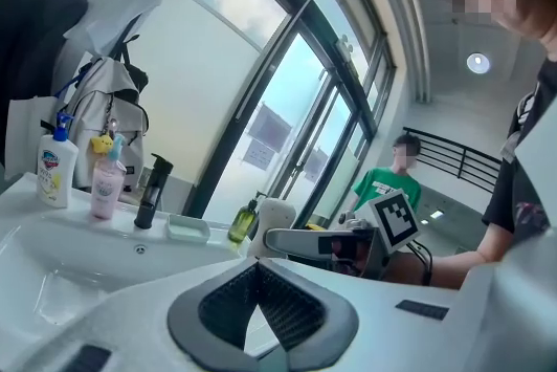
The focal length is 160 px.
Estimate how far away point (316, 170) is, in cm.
203.7
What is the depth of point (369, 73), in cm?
199.8
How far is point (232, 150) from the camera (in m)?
1.244
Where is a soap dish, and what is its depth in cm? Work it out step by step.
Location: (188, 227)
Endpoints: (165, 225), (210, 232)
Apparent size = sqrt((210 - 165)**2 + (232 - 225)**2) = 46 px
Actual size ~ 12.8 cm
Distance from the camera = focal length * actual size / apparent size = 160 * 12.8 / 46 = 44.5 cm
